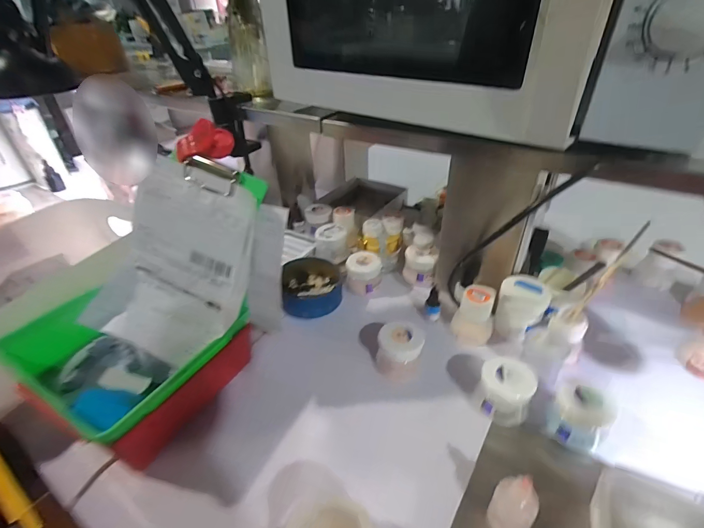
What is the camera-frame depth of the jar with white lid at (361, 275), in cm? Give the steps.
Opposite edges: (363, 250), (363, 295)
Actual size across the view ≈ 6.7 cm
Size in pixels = 295 - 250 = 45 px
Focal length ≈ 360 px
Distance = focal length × actual size / size in pixels = 360 × 6.7 / 45 = 53.6 cm
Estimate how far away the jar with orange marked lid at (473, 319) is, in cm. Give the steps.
Opposite edges: (473, 284), (473, 346)
Actual size across the view ≈ 7.7 cm
Size in pixels = 346 - 284 = 62 px
Distance = focal length × actual size / size in pixels = 360 × 7.7 / 62 = 44.7 cm
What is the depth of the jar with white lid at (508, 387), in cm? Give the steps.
Opposite edges: (508, 357), (508, 426)
Actual size across the view ≈ 7.1 cm
Size in pixels = 426 - 357 = 69 px
Distance = focal length × actual size / size in pixels = 360 × 7.1 / 69 = 37.0 cm
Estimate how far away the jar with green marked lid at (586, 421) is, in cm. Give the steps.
Opposite edges: (594, 387), (565, 446)
Actual size across the view ≈ 6.2 cm
Size in pixels = √((594 - 565)² + (446 - 387)²) = 66 px
Distance = focal length × actual size / size in pixels = 360 × 6.2 / 66 = 33.8 cm
